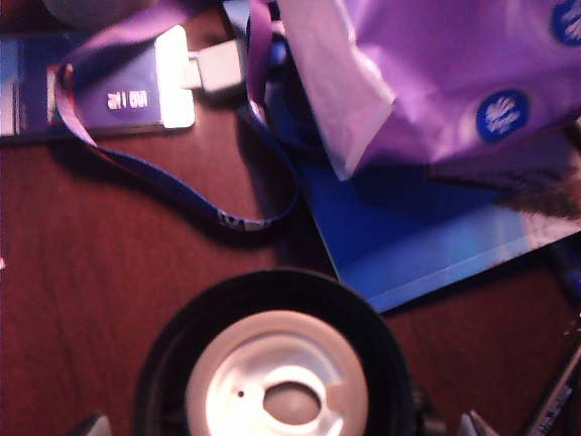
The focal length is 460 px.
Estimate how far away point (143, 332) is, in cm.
20.8
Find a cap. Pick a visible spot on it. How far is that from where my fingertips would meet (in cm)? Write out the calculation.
Where the fingertips would meet: pixel (285, 419), depth ≈ 9.6 cm
Cap: pixel (277, 395), depth ≈ 10.5 cm
Forward = object depth − fingertip depth = 10.5 − 9.6 = 0.9 cm
Right of the fingertips ≈ -0.3 cm
Down from the fingertips ≈ -0.2 cm
Distance = √(forward² + right² + down²) = √(0.9² + (-0.3)² + (-0.2)²) = 1.0 cm
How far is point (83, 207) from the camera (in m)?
0.22
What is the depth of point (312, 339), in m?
0.11
